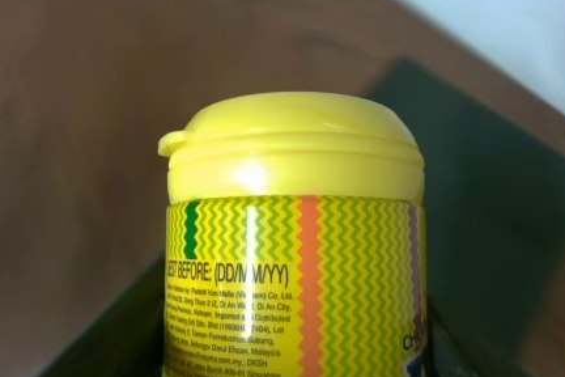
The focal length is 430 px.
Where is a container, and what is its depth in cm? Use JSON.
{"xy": [296, 318], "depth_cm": 6.6}
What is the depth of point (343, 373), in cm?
6.5
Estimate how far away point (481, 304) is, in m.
0.303
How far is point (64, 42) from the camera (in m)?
0.420
